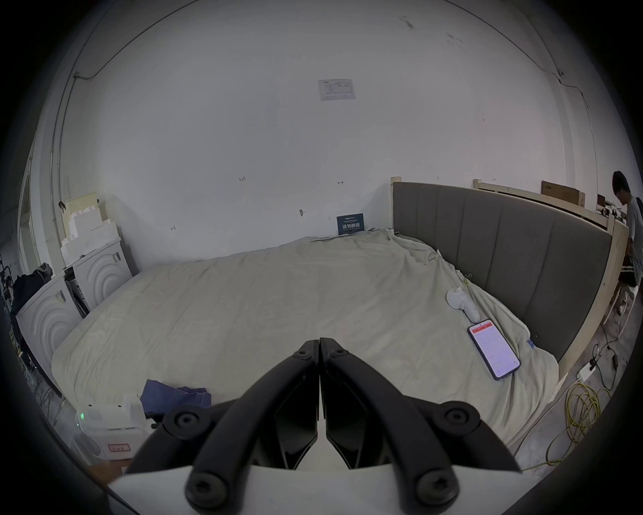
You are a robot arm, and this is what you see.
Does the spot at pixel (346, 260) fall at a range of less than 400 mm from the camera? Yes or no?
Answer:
no
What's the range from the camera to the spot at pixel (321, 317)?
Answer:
515 mm
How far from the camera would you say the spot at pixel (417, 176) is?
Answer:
1150 mm
